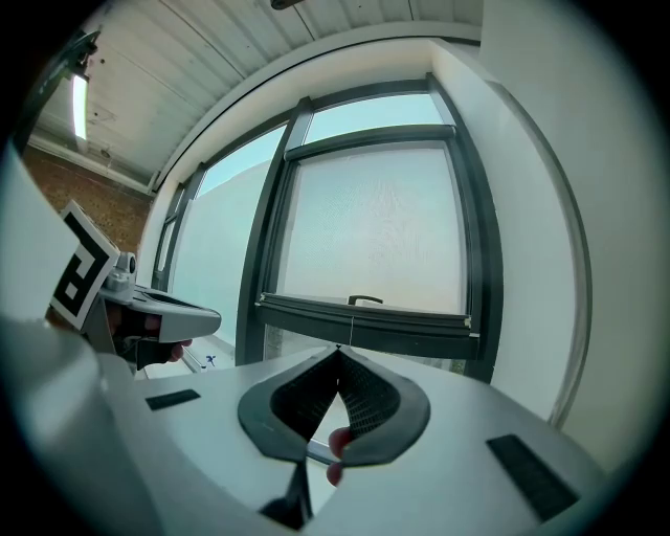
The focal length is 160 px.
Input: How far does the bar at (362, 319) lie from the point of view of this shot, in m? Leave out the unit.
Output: 0.492
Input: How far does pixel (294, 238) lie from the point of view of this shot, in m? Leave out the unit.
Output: 0.738
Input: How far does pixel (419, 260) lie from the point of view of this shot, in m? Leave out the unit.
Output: 0.532
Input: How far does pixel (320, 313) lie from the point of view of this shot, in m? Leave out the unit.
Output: 0.548
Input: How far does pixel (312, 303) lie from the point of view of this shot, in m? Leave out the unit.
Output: 0.570
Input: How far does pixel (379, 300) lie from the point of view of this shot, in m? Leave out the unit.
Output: 0.510
